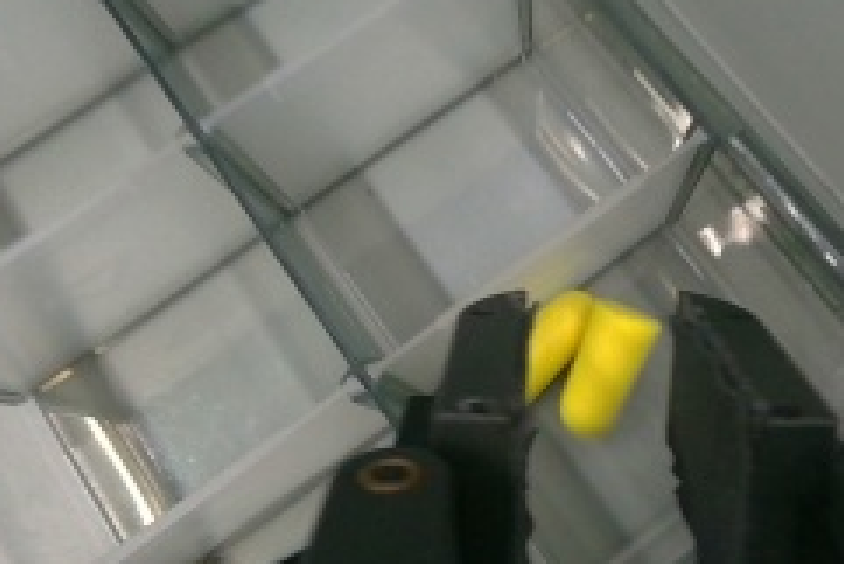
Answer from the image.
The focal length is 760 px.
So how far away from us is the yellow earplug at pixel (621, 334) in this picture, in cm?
Roughly 12.1 cm.

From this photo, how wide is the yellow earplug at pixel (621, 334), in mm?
Maybe 11 mm.

